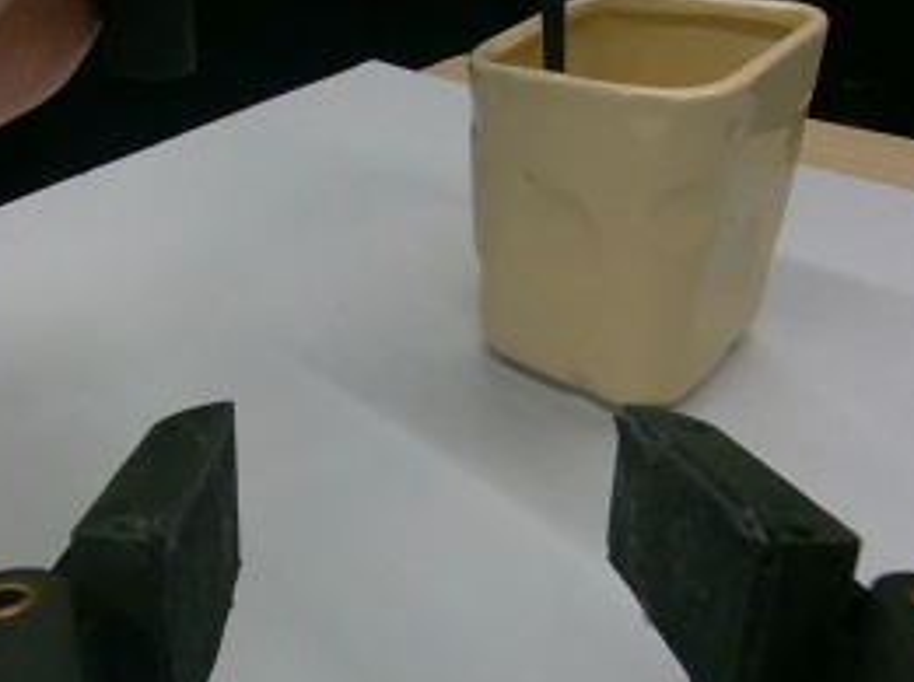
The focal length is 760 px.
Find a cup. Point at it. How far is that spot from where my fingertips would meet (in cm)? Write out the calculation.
Where the fingertips would meet: pixel (423, 456), depth ≈ 11.2 cm
Cup: pixel (635, 145), depth ≈ 19.3 cm
Ahead = object depth − fingertip depth = 19.3 − 11.2 = 8.1 cm
Right of the fingertips ≈ 6.0 cm
Down from the fingertips ≈ -7.4 cm
Total distance = √(ahead² + right² + down²) = √(8.1² + 6.0² + (-7.4)²) = 12.5 cm
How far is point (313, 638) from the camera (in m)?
0.207
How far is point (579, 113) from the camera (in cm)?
19.9
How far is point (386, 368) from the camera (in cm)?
29.3
